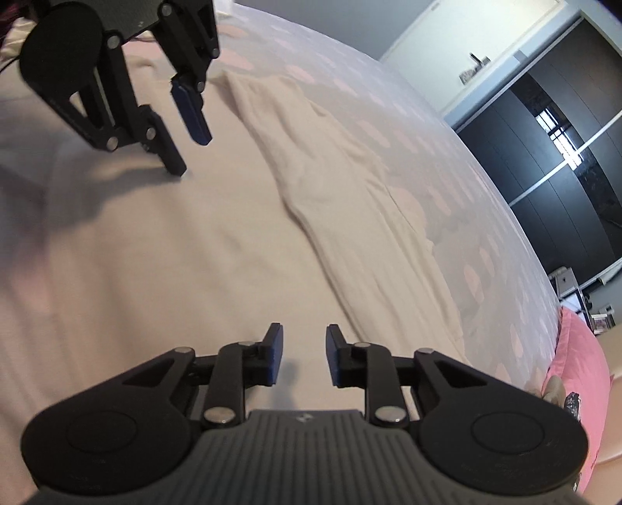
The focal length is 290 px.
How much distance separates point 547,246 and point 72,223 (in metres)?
2.62

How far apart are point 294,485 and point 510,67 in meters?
2.68

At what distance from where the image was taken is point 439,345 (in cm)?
29.3

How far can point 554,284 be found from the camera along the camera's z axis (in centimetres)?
140.5

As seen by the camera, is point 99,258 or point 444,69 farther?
point 444,69

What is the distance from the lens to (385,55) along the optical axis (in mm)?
2161

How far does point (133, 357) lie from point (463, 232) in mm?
593

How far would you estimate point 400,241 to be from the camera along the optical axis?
0.34 m

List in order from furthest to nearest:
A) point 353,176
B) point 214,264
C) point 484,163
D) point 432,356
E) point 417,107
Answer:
point 484,163 → point 417,107 → point 353,176 → point 214,264 → point 432,356

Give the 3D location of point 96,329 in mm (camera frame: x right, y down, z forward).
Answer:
(-119, 38, 132)

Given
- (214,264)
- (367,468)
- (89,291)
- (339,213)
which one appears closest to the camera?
(367,468)

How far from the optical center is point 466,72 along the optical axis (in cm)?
174.8

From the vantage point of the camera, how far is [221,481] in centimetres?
3.8

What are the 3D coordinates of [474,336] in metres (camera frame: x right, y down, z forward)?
(0.247, 0.108, 0.366)

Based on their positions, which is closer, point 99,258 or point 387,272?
point 99,258

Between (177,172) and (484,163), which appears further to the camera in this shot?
(484,163)

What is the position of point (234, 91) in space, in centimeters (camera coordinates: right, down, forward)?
(-8.4, -20.3, 29.6)

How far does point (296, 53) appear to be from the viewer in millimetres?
563

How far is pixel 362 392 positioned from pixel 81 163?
288 mm

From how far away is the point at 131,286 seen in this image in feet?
0.52

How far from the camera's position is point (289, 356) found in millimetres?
195

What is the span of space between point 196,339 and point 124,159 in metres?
0.15

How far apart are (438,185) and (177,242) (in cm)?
58.2
